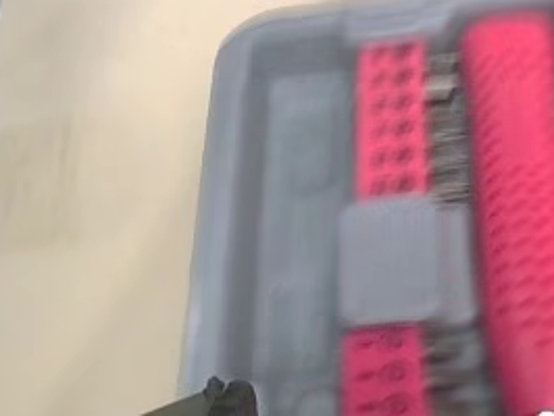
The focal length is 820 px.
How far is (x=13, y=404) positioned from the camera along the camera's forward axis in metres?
0.187

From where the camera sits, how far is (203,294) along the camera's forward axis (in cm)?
17.9

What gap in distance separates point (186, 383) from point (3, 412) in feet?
0.157

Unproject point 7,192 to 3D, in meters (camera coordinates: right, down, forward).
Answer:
(-0.069, -0.003, 0.223)

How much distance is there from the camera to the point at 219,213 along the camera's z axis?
0.621 feet

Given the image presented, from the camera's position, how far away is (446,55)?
20.0 cm

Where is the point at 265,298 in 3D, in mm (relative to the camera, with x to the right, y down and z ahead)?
(-3, 21, 183)

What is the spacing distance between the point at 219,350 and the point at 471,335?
0.171 feet

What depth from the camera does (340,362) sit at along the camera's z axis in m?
0.164

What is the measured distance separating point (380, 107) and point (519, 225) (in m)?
0.045

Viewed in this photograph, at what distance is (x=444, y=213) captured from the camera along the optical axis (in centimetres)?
17.6

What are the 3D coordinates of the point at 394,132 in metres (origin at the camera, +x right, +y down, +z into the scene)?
(0.026, -0.016, 0.187)

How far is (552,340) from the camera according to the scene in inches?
5.86

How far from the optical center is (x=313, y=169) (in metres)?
0.195

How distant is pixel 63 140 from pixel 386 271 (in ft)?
0.335

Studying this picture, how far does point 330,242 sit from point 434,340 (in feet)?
0.115

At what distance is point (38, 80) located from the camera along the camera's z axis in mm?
243
